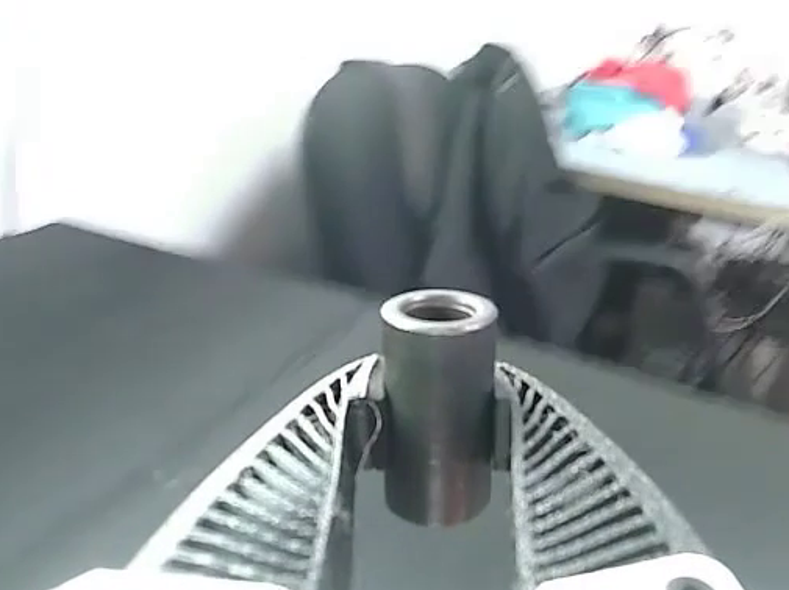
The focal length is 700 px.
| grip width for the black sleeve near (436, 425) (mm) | 19 |
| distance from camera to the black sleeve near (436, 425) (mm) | 119 |
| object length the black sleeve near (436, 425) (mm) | 42 |
